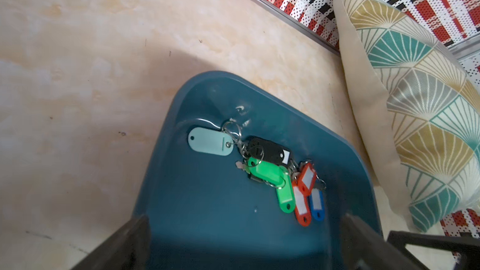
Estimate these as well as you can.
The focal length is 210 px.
Taken left-right from the claw, the red-orange tag at pixel [302, 208] is located 71mm to the right.
Taken left-right from the claw, the green-tagged key at pixel [286, 195] is located 50mm to the right.
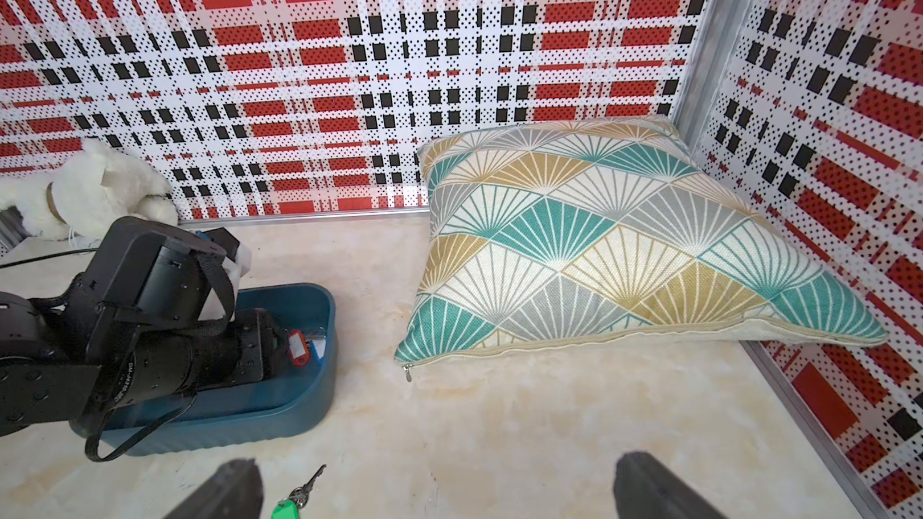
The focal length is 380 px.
Taken left-right from the claw, the green-tagged key at pixel [284, 517] is located 136mm to the left.
